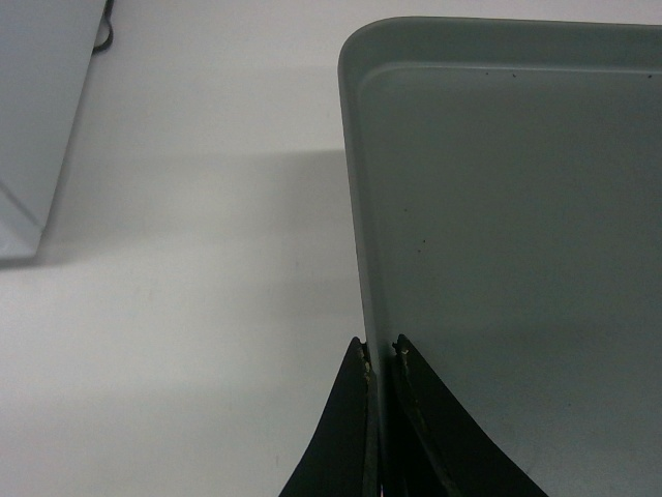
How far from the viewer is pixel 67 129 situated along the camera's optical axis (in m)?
0.242

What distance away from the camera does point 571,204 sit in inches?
5.48

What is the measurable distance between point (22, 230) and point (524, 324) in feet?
0.693

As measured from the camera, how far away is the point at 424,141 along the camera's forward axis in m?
0.151

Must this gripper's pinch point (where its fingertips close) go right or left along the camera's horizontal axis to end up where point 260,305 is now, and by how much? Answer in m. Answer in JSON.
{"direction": "left", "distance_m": 0.046}

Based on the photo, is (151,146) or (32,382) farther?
(151,146)

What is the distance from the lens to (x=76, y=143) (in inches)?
9.94

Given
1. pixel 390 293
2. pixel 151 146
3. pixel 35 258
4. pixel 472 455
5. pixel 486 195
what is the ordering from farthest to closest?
pixel 151 146, pixel 35 258, pixel 486 195, pixel 390 293, pixel 472 455

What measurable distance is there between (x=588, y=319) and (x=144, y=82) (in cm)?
29.9

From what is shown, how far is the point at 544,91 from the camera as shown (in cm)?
17.4

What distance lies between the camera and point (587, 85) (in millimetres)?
179

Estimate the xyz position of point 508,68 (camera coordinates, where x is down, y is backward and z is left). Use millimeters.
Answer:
(-80, -177, -72)

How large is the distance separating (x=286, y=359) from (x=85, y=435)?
8.4 cm

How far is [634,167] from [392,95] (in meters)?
0.094

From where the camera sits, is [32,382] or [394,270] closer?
[394,270]

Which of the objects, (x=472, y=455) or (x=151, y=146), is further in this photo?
(x=151, y=146)

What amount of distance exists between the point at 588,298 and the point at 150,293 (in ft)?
0.593

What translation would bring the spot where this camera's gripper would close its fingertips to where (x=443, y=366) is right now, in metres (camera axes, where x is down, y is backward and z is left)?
(0.005, -0.005, -0.018)

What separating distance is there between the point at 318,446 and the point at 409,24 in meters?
0.157

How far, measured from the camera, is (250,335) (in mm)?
191

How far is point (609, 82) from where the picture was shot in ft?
0.596

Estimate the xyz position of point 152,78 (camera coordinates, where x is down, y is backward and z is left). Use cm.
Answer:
(-12.5, -29.0, 12.9)

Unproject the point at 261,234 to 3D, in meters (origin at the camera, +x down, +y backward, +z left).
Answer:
(-0.012, -0.222, 0.041)

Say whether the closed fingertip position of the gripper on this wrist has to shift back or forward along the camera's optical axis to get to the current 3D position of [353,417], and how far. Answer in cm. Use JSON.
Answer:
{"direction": "back", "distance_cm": 2.8}

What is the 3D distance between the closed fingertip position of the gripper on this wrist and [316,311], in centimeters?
10.1

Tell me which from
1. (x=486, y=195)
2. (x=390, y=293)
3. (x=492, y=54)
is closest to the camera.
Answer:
(x=390, y=293)

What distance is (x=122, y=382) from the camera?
0.177m
